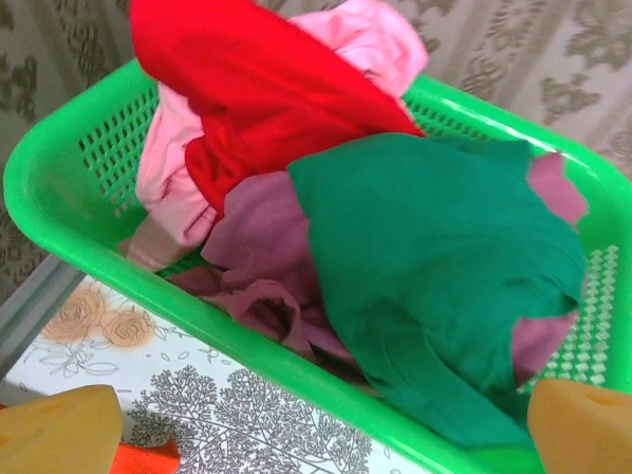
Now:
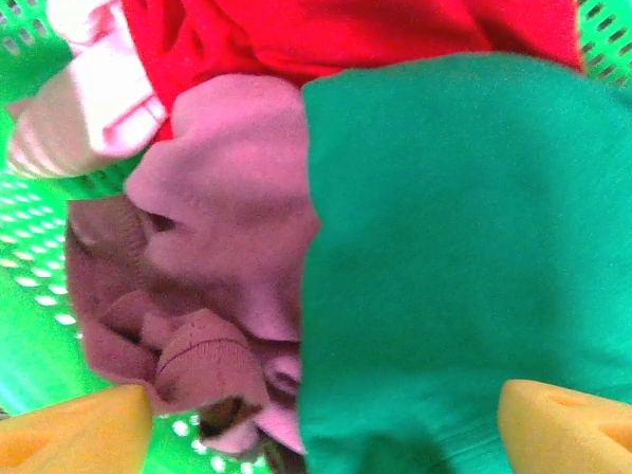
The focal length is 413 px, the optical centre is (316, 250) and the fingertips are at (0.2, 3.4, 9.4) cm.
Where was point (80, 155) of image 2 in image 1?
[171, 250]
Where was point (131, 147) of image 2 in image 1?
[198, 239]
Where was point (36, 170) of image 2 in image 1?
[146, 268]
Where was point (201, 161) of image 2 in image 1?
[243, 219]
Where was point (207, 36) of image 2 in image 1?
[232, 168]
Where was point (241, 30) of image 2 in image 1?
[247, 162]
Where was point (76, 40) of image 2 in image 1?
[153, 199]
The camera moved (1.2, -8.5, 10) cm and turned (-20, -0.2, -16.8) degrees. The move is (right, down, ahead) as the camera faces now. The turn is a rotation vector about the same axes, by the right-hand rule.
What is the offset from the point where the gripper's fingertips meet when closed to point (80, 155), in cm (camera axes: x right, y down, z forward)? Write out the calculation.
Match in image 1: (171, 250)
Lens distortion: small
Without the rotation = (171, 250) rotated by (20, 0.2, 16.8) degrees = (190, 55)
Parallax in x = 190 - 80 = 110 px
Pixels from centre = 190 - 316 = -126 px
Depth = (focal length * move right - pixels from centre * move ahead) / parallax = (413 * 1.2 - (-126) * 10) / 110 = (495.6 - (-1260)) / 110 = 1755.6 / 110 = 16.0 cm
Right of the camera = (x - centre x) * depth / focal length = (80 - 316) * 16.0 / 413 = -9.1 cm
Down from the camera = (y - centre y) * depth / focal length = (155 - 250) * 16.0 / 413 = -3.7 cm
Offset = (right, down, depth) - fingertips = (-9.1, -3.7, 16.0) - (0.2, 3.4, 9.4) = (-9.3, -7.1, 6.6) cm
Between the fingers? no
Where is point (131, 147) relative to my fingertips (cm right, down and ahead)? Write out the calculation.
Match in image 1: (198, 239)
Lens distortion: small
Without the rotation = (198, 239) rotated by (20, 0.2, 16.8) degrees = (220, 51)
Parallax in y = 51 - 147 = -96 px
Pixels from centre = 51 - 250 = -199 px
Depth = (focal length * move down - pixels from centre * move ahead) / parallax = (413 * (-8.5) - (-199) * 10) / (-96) = (-3510.5 - (-1990)) / (-96) = -1520.5 / (-96) = 15.8 cm
Right of the camera = (x - centre x) * depth / focal length = (131 - 316) * 15.8 / 413 = -7.1 cm
Down from the camera = (y - centre y) * depth / focal length = (147 - 250) * 15.8 / 413 = -3.9 cm
Offset = (right, down, depth) - fingertips = (-7.1, -3.9, 15.8) - (0.2, 3.4, 9.4) = (-7.3, -7.3, 6.4) cm
Between the fingers? no
